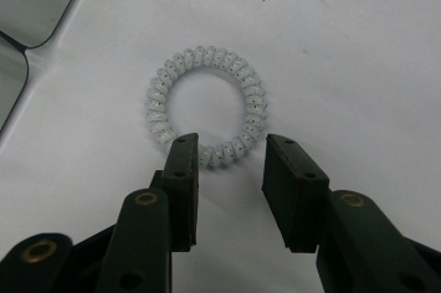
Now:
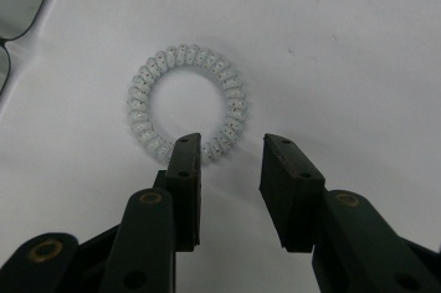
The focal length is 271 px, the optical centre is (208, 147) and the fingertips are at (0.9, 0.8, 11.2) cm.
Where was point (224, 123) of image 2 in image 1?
[245, 121]
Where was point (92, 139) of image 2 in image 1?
[108, 143]
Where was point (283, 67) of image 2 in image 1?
[299, 66]
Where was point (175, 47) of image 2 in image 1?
[192, 49]
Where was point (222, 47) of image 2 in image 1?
[239, 49]
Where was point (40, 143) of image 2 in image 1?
[53, 150]
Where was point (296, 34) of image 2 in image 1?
[309, 35]
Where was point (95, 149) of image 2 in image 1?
[110, 154]
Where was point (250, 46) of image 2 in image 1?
[265, 47]
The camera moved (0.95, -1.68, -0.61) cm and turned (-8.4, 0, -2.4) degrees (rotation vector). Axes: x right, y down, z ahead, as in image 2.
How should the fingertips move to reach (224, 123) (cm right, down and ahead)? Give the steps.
Same point in image 1: (245, 121)
Lens distortion: small
With the camera's turn undone = (245, 121) rotated by (8.4, 0, 2.4) degrees = (248, 82)
Disparity in y = 82 - 123 = -41 px
Pixels from centre = 82 - 147 = -65 px
Depth = (focal length * move down - pixels from centre * move ahead) / disparity = (271 * (-1.68) - (-65) * (-0.61)) / (-41) = (-455.28 - 39.65) / (-41) = -494.93 / (-41) = 12.1 cm
Right of the camera = (x - centre x) * depth / focal length = (224 - 208) * 12.1 / 271 = 0.7 cm
Down from the camera = (y - centre y) * depth / focal length = (123 - 147) * 12.1 / 271 = -1.1 cm
Offset = (right, down, depth) - fingertips = (0.7, -1.1, 12.1) - (0.9, 0.8, 11.2) = (-0.2, -1.9, 0.9) cm
Between the fingers? maybe
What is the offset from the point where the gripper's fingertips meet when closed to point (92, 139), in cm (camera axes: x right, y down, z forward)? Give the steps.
Same point in image 1: (108, 143)
Lens distortion: small
With the camera's turn undone = (108, 143) rotated by (8.4, 0, 2.4) degrees = (108, 99)
Disparity in y = 99 - 139 = -40 px
Pixels from centre = 99 - 147 = -48 px
Depth = (focal length * move down - pixels from centre * move ahead) / disparity = (271 * (-1.68) - (-48) * (-0.61)) / (-40) = (-455.28 - 29.28) / (-40) = -484.56 / (-40) = 12.1 cm
Right of the camera = (x - centre x) * depth / focal length = (92 - 208) * 12.1 / 271 = -5.2 cm
Down from the camera = (y - centre y) * depth / focal length = (139 - 147) * 12.1 / 271 = -0.4 cm
Offset = (right, down, depth) - fingertips = (-5.2, -0.4, 12.1) - (0.9, 0.8, 11.2) = (-6.1, -1.2, 0.9) cm
Between the fingers? no
